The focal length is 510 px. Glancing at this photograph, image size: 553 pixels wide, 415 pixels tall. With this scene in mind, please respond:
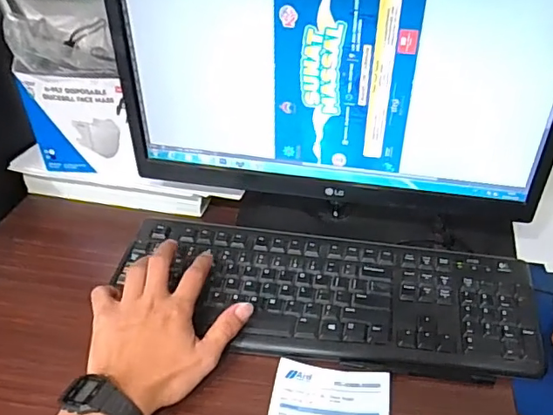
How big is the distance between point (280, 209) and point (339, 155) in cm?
13.8

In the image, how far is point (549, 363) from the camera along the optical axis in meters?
0.451

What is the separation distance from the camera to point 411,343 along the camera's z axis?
47.2 centimetres

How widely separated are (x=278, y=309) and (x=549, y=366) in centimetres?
27.0

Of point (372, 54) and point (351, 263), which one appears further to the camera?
point (351, 263)

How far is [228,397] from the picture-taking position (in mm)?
451

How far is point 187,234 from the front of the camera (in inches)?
23.20

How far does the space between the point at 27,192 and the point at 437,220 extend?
1.693ft

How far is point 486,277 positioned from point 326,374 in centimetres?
20.6

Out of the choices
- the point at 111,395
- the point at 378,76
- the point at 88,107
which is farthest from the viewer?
the point at 88,107

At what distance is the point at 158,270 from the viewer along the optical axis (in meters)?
0.490

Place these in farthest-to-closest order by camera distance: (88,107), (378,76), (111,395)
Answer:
(88,107), (378,76), (111,395)

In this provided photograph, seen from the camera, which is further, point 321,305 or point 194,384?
point 321,305

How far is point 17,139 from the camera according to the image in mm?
683

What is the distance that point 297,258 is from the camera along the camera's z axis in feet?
1.828

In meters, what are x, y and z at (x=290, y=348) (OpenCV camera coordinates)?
(0.014, 0.135, 0.482)

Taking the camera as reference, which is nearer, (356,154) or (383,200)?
(356,154)

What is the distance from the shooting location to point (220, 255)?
0.564m

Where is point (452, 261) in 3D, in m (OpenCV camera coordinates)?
(0.196, 0.059, 0.547)

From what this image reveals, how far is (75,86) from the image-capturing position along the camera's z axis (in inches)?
23.29

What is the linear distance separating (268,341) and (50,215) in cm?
35.0

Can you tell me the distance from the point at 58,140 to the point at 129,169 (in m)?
0.080

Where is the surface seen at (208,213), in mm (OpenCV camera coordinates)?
(-83, 9, 669)
